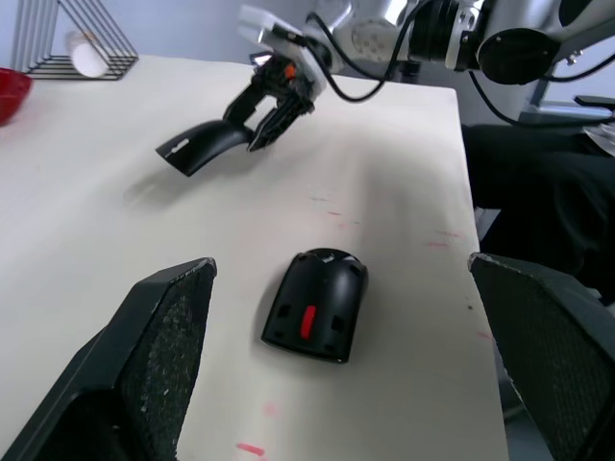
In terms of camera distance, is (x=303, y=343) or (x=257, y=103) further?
(x=257, y=103)

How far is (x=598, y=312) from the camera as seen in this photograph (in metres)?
0.07

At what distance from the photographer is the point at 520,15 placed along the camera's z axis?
32.8cm

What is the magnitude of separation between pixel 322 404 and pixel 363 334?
59 mm

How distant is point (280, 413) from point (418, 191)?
0.28 metres

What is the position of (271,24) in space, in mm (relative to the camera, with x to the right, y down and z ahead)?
(-33, -193, 351)

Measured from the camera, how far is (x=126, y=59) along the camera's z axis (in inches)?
32.82

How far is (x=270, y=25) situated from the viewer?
1.152ft

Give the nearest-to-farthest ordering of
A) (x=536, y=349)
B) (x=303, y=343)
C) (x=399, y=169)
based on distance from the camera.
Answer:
(x=536, y=349), (x=303, y=343), (x=399, y=169)

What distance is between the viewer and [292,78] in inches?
15.46

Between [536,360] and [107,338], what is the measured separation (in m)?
0.08

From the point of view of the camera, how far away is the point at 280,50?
0.37m

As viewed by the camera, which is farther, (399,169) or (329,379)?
(399,169)

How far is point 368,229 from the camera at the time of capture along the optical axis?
1.178 ft

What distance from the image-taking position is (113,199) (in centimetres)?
39.5

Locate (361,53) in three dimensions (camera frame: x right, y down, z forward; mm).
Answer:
(59, -190, 401)

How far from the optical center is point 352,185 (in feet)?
1.38

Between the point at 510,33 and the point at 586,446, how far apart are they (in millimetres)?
358

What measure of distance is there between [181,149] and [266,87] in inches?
4.71

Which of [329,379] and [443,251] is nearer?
[329,379]

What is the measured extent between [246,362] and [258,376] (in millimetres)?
13

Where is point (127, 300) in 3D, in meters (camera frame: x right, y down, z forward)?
(-0.034, 0.013, 0.071)

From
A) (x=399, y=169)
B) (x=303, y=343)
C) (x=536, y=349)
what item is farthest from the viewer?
(x=399, y=169)
